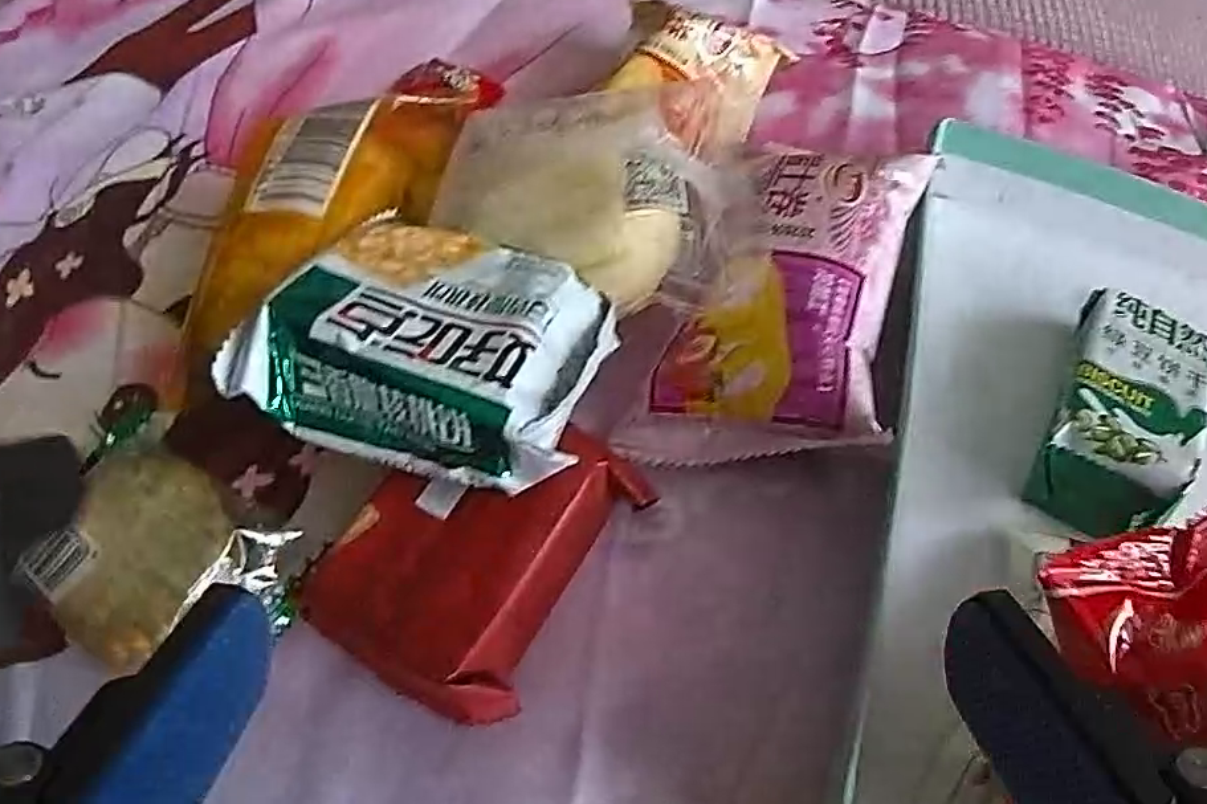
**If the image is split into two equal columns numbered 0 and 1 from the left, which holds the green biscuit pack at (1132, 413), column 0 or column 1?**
column 1

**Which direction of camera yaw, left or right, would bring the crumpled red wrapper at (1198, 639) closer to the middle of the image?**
right

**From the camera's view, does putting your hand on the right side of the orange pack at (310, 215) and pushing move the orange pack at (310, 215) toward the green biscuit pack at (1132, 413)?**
no

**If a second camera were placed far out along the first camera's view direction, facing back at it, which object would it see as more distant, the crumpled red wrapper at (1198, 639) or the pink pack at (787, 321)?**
the crumpled red wrapper

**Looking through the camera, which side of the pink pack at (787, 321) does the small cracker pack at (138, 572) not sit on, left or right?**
right

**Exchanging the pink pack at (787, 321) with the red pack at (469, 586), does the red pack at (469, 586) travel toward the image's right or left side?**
right

